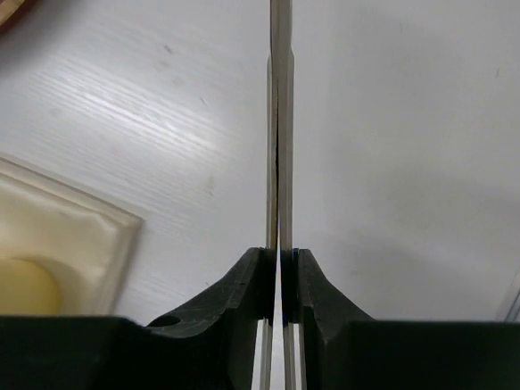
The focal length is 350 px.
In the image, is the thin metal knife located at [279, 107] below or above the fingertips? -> above
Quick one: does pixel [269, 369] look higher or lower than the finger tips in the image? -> lower
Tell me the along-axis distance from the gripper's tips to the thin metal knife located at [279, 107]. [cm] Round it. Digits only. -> 13
